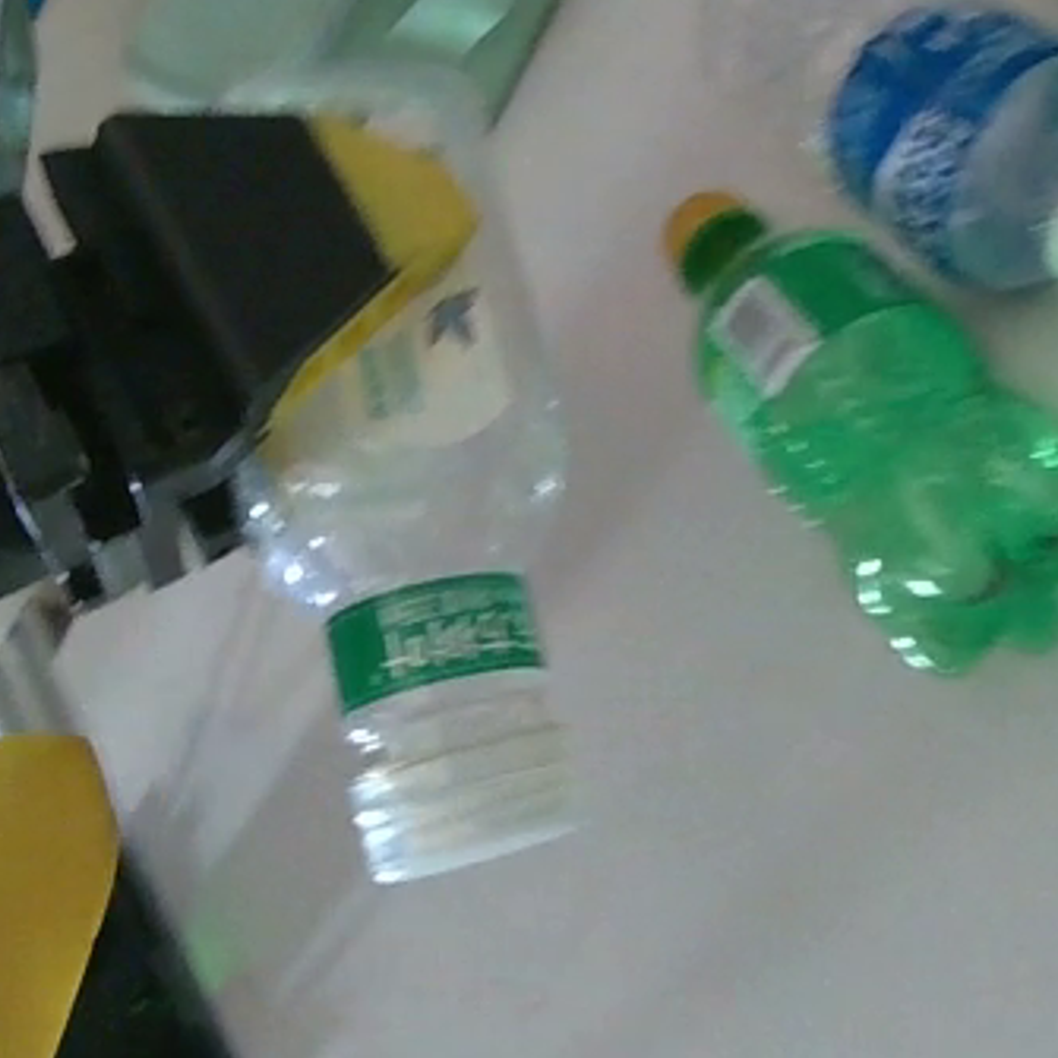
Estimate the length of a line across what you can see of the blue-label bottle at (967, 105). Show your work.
Physical span: about 5.8 cm
Edges: (901, 239), (1013, 13)
Apparent span = sqrt((1013 - 901)^2 + (239 - 13)^2) = 252 px
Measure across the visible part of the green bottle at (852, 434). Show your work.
Physical span: about 5.7 cm
Edges: (777, 491), (974, 343)
Apparent span = sqrt((974 - 777)^2 + (491 - 343)^2) = 246 px
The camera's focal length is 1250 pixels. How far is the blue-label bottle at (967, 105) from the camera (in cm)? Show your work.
Distance from the camera = focal length * physical span / apparent span = 1250 * 5.8 / 252 = 28.8 cm
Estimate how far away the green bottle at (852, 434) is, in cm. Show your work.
Distance from the camera = focal length * physical span / apparent span = 1250 * 5.7 / 246 = 29.0 cm
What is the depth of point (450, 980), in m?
0.38
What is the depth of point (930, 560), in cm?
25.9
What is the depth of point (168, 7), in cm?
59.5
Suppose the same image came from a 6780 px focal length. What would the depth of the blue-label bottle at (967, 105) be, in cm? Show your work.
Distance from the camera = focal length * physical span / apparent span = 6780 * 5.8 / 252 = 156.0 cm
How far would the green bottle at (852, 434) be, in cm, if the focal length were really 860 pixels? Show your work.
Distance from the camera = focal length * physical span / apparent span = 860 * 5.7 / 246 = 19.9 cm
